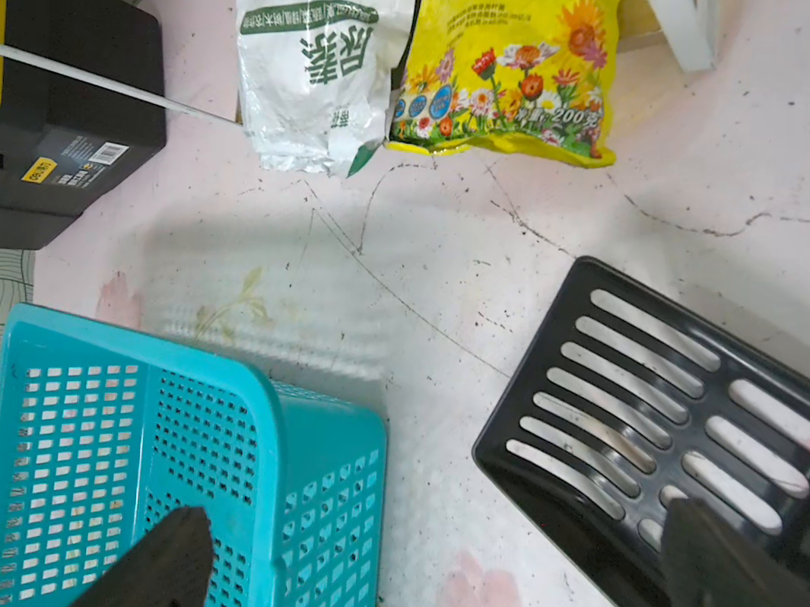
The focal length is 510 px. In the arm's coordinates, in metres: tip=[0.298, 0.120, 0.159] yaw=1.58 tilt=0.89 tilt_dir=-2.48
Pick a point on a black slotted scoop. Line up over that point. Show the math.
Black slotted scoop: at (656, 392)
Spot straight below the gripper: (643, 437)
Gap right in the image ≈ 0.006 m
Gap up in the image ≈ 0.017 m
Image right, in the arm's axes = (cos(yaw), sin(yaw)) = (cos(1.58), sin(1.58)) = (-0.009, 1.000)
Image up, in the arm's axes = (-sin(yaw), cos(yaw)) = (-1.000, -0.009)
Move = gap right * image right + gap up * image up = 0.006 * (-0.009, 1.000) + 0.017 * (-1.000, -0.009) = (-0.017, 0.006) m
New position = tip + move = (0.298, 0.120) + (-0.017, 0.006) = (0.281, 0.126) m
Length of the move = sqrt((-0.017)^2 + 0.006^2) = 0.018 m
Lined up to begin with (within 0.02 m)? 0.018 < 0.02, so yes
